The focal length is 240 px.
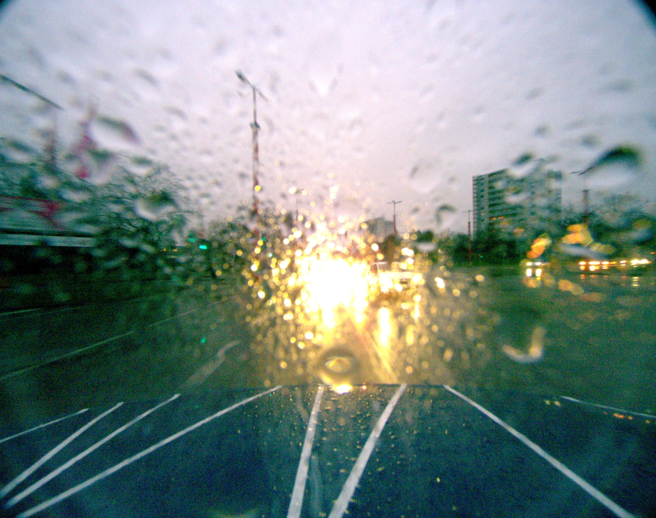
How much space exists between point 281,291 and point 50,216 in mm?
11205

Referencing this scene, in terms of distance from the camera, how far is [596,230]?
70985 millimetres

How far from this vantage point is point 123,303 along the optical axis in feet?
33.8

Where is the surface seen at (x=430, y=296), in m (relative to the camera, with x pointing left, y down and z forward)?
(-4.55, 1.67, 10.85)

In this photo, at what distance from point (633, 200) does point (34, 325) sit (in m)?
76.4

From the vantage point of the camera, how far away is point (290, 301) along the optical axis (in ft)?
33.7

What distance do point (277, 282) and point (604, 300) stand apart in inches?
702

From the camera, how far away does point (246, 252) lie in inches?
1762

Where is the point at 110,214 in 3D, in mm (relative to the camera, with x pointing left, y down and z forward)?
(24724, -5068, 27076)

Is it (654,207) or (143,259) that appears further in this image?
(654,207)

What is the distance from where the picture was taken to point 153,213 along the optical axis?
3660 centimetres

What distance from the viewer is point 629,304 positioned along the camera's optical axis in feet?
27.6

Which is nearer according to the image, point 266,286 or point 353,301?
point 353,301

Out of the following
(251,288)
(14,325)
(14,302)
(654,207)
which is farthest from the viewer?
(654,207)

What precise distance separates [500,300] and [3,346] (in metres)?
14.3

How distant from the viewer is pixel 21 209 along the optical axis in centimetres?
1036

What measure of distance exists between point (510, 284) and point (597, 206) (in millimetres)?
92467

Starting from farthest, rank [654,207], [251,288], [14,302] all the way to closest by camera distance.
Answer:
[654,207] → [251,288] → [14,302]

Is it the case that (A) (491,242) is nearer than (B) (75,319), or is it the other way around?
(B) (75,319)

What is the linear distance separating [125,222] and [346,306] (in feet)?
99.6

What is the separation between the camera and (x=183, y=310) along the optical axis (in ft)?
28.3

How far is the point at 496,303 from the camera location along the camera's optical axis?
28.8ft

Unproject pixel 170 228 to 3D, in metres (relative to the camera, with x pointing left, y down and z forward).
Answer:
(24.99, -4.87, 38.00)
